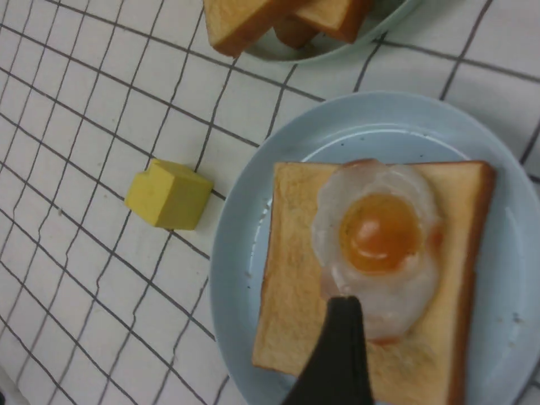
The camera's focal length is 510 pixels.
### Need depth of point [494, 171] from the camera.
Its depth is about 22.4 cm.

### Need depth of point [212, 94] from the camera.
Its depth is about 35.2 cm.

### Need depth of point [446, 79] from the camera.
Its depth is about 25.2 cm.

### Need depth of point [486, 211] from the camera.
Its depth is about 22.9 cm.

### Need depth of point [128, 226] from the camera.
Its depth is about 39.2 cm.

